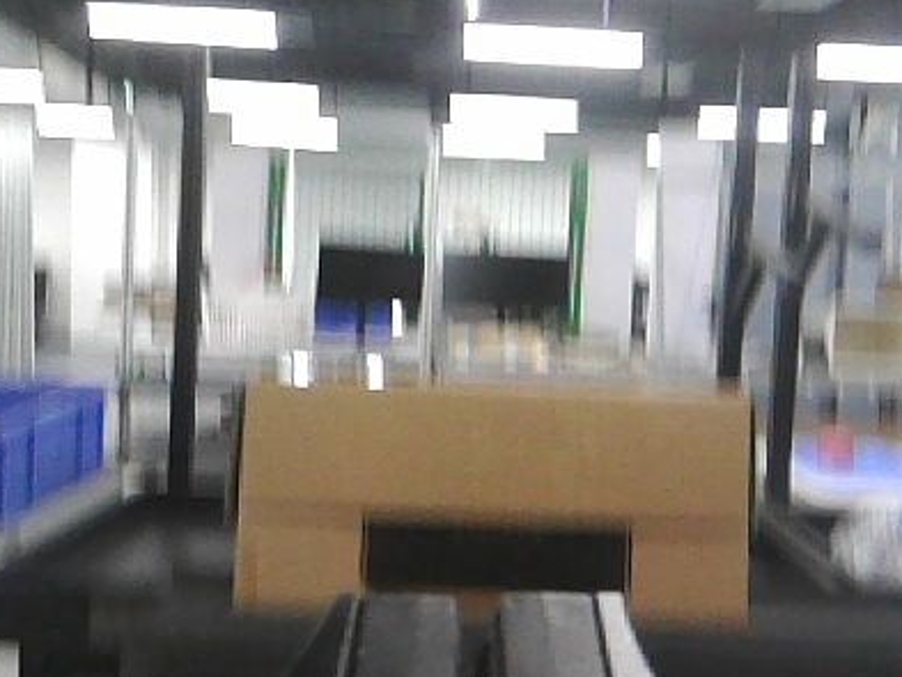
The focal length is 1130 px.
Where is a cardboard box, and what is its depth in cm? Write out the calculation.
Pixel: (652, 467)
Edge pixels: (239, 493), (746, 510)
Size in the image = √((746 - 239)² + (510 - 493)²) = 507 px
Actual size ≈ 46.2 cm
Depth = focal length × actual size / size in the image = 1130 × 46.2 / 507 = 103.0 cm
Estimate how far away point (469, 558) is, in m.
1.055
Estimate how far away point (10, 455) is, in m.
1.643
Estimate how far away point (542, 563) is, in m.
1.082
